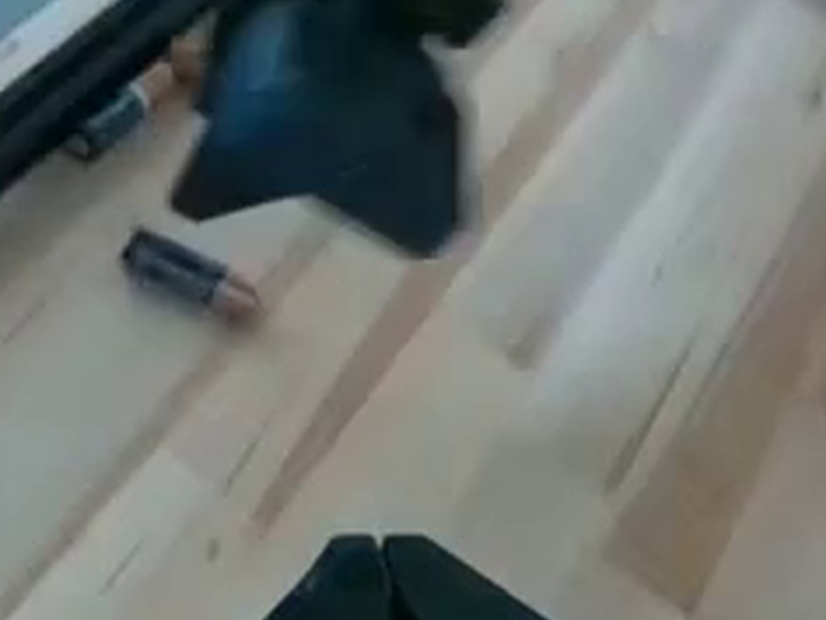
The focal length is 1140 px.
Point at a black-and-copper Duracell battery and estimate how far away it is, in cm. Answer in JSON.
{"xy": [169, 267], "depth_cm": 38.2}
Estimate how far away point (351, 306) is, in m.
0.41
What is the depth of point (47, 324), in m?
0.37
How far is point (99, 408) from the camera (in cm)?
35.9
